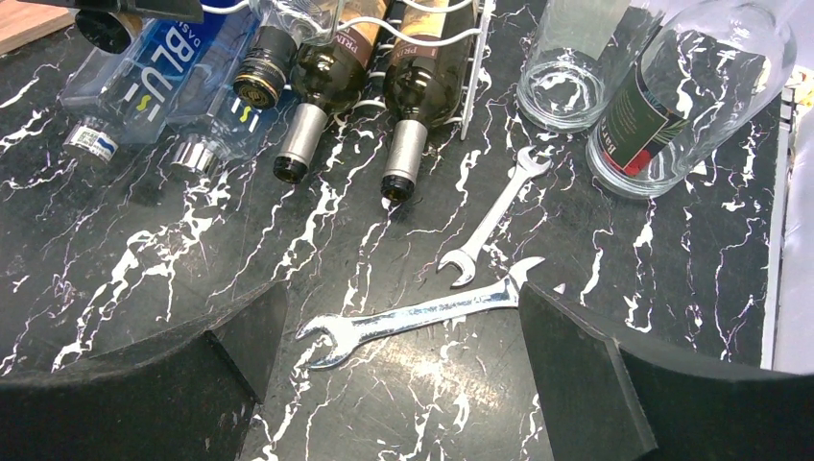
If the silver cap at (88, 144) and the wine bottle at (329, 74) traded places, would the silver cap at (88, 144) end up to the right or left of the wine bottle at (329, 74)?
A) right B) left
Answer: A
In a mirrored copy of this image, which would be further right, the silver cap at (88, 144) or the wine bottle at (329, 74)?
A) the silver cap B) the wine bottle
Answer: A
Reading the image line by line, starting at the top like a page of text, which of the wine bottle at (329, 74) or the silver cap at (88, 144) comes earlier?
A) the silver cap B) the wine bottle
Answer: B
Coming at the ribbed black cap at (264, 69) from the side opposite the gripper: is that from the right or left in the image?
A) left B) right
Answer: A
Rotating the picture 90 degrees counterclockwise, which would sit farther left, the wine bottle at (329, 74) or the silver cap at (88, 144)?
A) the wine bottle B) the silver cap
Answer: A
